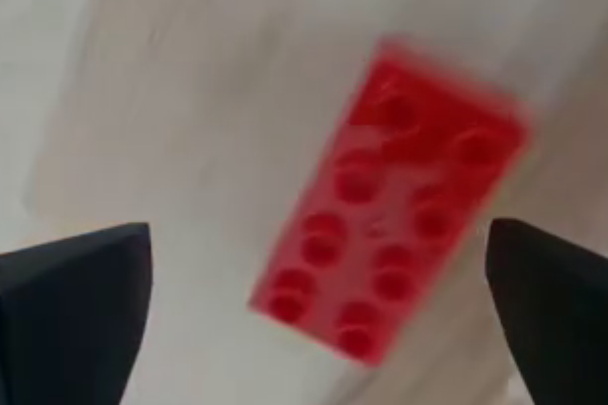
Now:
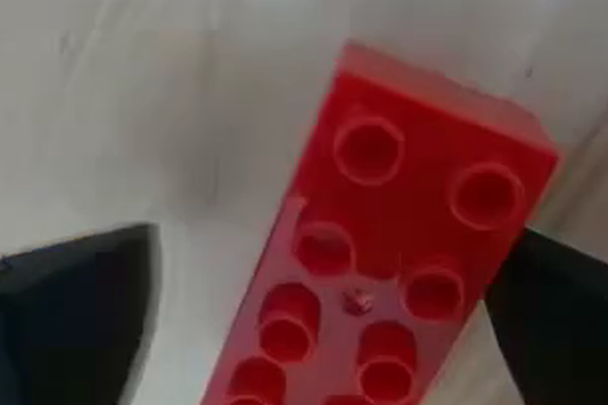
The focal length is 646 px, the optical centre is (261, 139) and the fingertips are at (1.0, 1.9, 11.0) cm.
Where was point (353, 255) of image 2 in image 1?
[375, 193]
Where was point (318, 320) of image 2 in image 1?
[345, 240]
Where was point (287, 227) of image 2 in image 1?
[328, 166]
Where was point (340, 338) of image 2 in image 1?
[360, 254]
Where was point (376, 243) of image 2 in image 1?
[393, 184]
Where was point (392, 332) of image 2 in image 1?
[400, 251]
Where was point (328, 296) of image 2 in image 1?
[353, 223]
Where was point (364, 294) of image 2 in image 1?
[380, 223]
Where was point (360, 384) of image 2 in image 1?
[372, 288]
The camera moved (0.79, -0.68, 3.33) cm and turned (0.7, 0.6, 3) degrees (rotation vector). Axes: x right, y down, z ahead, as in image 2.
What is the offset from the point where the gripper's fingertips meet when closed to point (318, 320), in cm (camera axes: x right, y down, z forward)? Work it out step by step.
Match in image 1: (345, 240)
Lens distortion: small
Corrected for the turn = (345, 240) rotated by (-0.7, -0.6, -3) degrees = (344, 244)
Disparity in y = 244 - 320 = -76 px
Pixels from centre = 244 - 139 = 105 px
Depth = (focal length * move down - pixels from centre * move ahead) / disparity = (646 * (-0.68) - 105 * 3.33) / (-76) = (-439.28 - 349.65) / (-76) = -788.93 / (-76) = 10.4 cm
Right of the camera = (x - centre x) * depth / focal length = (318 - 261) * 10.4 / 646 = 0.9 cm
Down from the camera = (y - centre y) * depth / focal length = (320 - 139) * 10.4 / 646 = 2.9 cm
Offset = (right, down, depth) - fingertips = (0.9, 2.9, 10.4) - (1.0, 1.9, 11.0) = (-0.1, 1.0, -0.6) cm
Is that point where the fingertips would close? yes
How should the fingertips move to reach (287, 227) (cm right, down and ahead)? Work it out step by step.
Match in image 1: (328, 166)
Lens distortion: small
Corrected for the turn = (328, 166) rotated by (-0.7, -0.6, -3) degrees = (323, 171)
Disparity in y = 171 - 227 = -56 px
Pixels from centre = 171 - 139 = 32 px
Depth = (focal length * move down - pixels from centre * move ahead) / disparity = (646 * (-0.68) - 32 * 3.33) / (-56) = (-439.28 - 106.56) / (-56) = -545.84 / (-56) = 9.7 cm
Right of the camera = (x - centre x) * depth / focal length = (287 - 261) * 9.7 / 646 = 0.4 cm
Down from the camera = (y - centre y) * depth / focal length = (227 - 139) * 9.7 / 646 = 1.3 cm
Offset = (right, down, depth) - fingertips = (0.4, 1.3, 9.7) - (1.0, 1.9, 11.0) = (-0.6, -0.6, -1.3) cm
Is that point where the fingertips would close? yes
